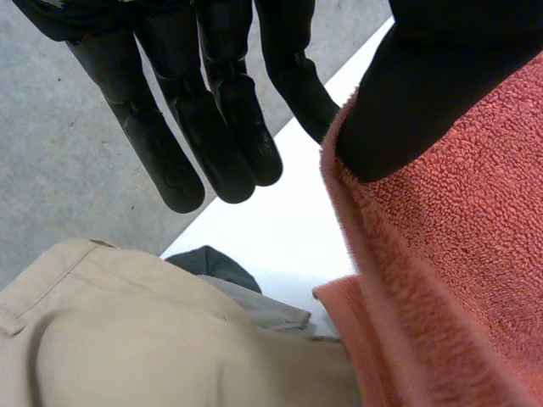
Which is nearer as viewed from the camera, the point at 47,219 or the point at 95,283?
the point at 95,283

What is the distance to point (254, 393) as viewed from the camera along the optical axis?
16.8 centimetres

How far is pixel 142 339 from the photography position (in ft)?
0.652

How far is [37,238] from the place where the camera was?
0.531 metres

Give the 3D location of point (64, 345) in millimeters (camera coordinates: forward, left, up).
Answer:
(234, 147, -99)

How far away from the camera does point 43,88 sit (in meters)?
0.499

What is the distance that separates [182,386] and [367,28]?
2.790ft

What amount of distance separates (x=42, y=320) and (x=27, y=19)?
0.446m

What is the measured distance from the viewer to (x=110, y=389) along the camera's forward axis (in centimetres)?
18.8

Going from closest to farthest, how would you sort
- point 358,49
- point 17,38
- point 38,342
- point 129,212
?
1. point 38,342
2. point 17,38
3. point 129,212
4. point 358,49

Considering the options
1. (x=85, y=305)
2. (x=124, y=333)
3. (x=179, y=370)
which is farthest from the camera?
(x=85, y=305)

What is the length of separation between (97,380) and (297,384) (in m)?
0.119

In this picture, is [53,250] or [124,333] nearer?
[124,333]

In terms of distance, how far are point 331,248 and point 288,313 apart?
4.43 inches

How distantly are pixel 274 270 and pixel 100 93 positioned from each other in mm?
409

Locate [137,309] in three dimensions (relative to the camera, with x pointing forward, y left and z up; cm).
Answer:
(22.3, 9.1, -6.9)

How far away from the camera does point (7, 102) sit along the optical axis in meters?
0.480

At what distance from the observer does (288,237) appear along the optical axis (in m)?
0.421

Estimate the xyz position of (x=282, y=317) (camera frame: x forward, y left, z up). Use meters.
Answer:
(0.267, -0.009, -0.089)

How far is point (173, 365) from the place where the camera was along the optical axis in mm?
181

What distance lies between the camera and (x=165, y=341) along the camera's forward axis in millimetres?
191

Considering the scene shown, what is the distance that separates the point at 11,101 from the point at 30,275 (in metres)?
0.304

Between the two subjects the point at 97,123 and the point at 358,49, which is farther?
the point at 358,49
